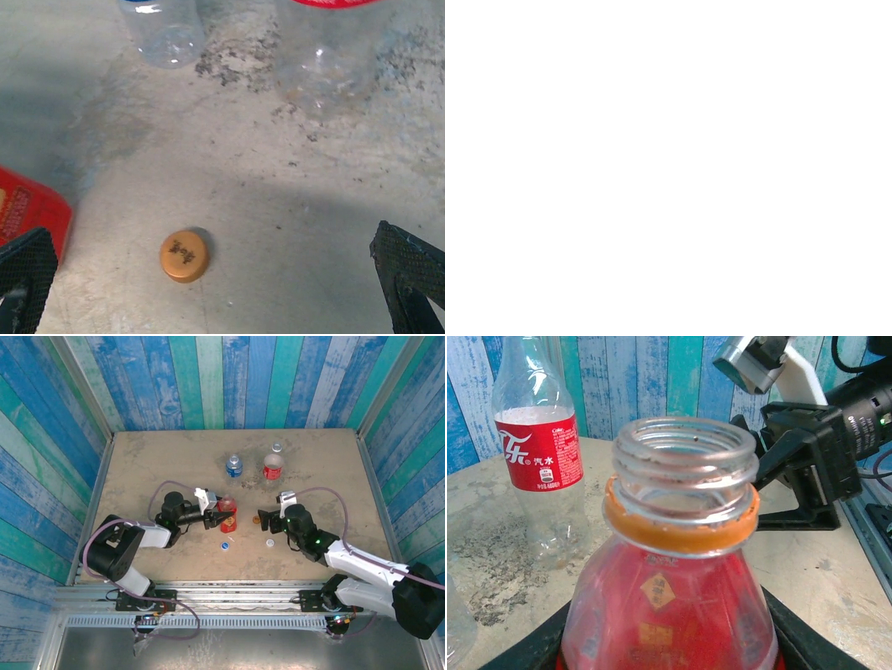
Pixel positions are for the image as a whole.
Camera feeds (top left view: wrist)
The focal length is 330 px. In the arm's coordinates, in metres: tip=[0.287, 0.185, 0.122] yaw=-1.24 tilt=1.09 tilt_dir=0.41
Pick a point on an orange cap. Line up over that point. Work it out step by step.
Orange cap: pixel (184, 255)
Spot straight below the gripper: (246, 301)
Gap right in the image: about -0.035 m
Gap up in the image: about 0.024 m
Image right, in the arm's axes = (cos(yaw), sin(yaw)) = (cos(-1.24), sin(-1.24)) = (0.325, -0.946)
Image up, in the arm's axes = (-sin(yaw), cos(yaw)) = (0.946, 0.325)
Move = gap right * image right + gap up * image up = -0.035 * (0.325, -0.946) + 0.024 * (0.946, 0.325) = (0.011, 0.041) m
Goal = tip + move = (0.287, 0.185) + (0.011, 0.041) = (0.298, 0.226) m
Distance to move = sqrt(0.011^2 + 0.041^2) = 0.042 m
Already lined up (within 0.02 m)? 0.042 >= 0.02, so no
